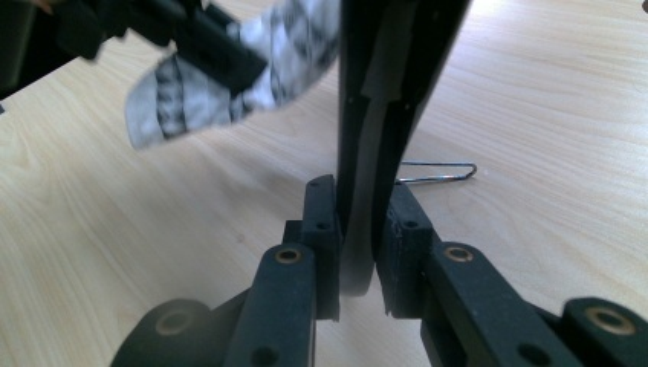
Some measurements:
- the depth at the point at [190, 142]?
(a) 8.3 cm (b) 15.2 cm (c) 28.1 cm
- (c) 28.1 cm
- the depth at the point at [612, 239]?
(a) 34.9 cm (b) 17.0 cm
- (b) 17.0 cm
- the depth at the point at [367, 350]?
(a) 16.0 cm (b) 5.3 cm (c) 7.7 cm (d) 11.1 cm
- (a) 16.0 cm
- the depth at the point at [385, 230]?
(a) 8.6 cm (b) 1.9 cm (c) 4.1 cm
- (a) 8.6 cm
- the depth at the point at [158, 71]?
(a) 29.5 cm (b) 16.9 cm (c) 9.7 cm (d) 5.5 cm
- (b) 16.9 cm
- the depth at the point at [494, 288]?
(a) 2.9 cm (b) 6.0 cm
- (b) 6.0 cm
